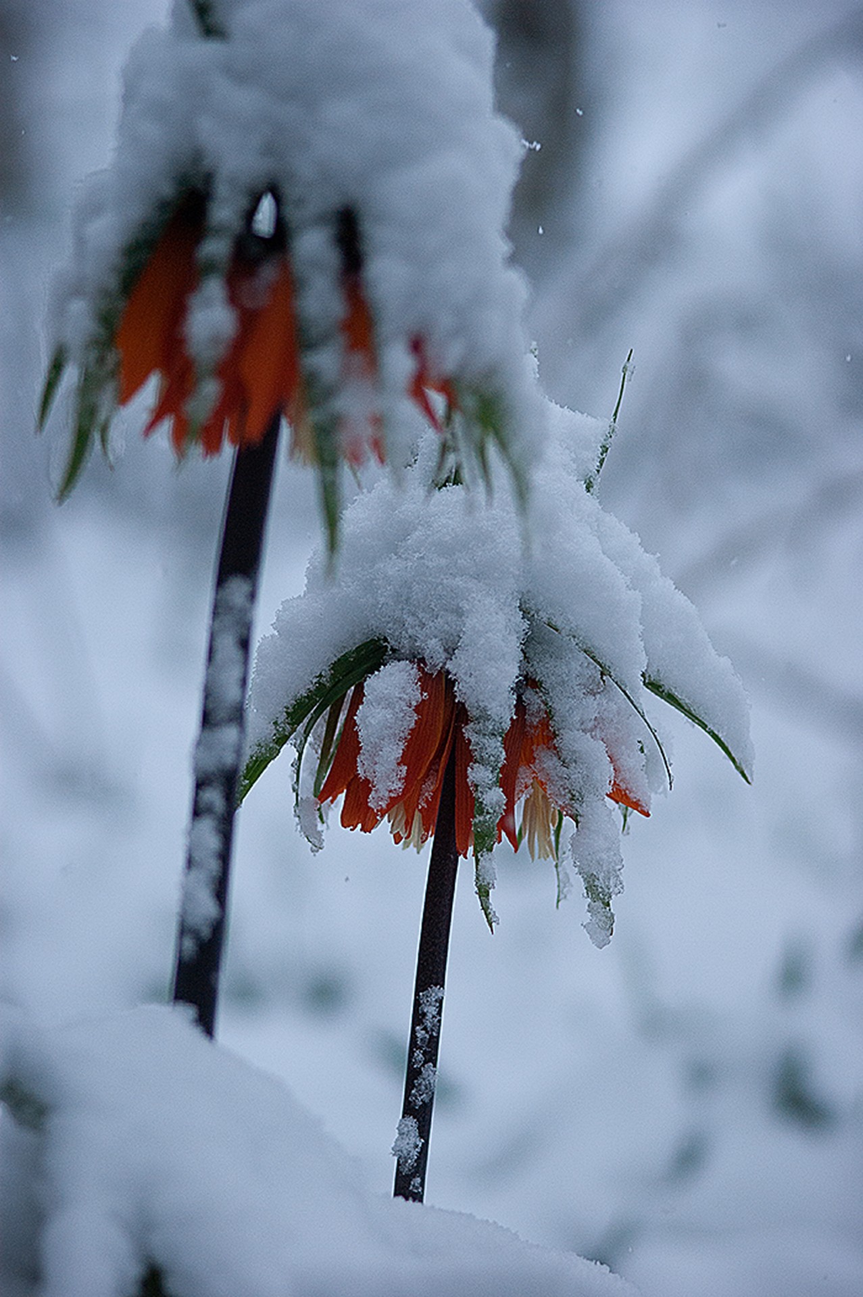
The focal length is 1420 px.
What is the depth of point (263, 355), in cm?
38.3
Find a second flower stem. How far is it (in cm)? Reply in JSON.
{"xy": [225, 732], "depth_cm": 40.8}
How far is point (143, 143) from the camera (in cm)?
39.5
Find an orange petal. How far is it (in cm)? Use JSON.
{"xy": [159, 301], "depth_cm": 39.2}
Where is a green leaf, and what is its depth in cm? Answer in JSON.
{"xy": [617, 687], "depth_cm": 58.3}
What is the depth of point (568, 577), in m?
0.561
